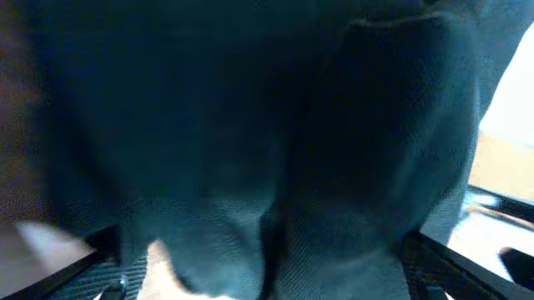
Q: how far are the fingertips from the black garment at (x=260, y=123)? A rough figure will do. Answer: 4 centimetres.
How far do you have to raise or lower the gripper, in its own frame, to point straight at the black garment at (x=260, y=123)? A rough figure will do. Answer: Up: 4 centimetres.
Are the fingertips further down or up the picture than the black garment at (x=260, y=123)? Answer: Down.
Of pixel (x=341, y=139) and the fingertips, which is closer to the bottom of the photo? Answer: The fingertips.
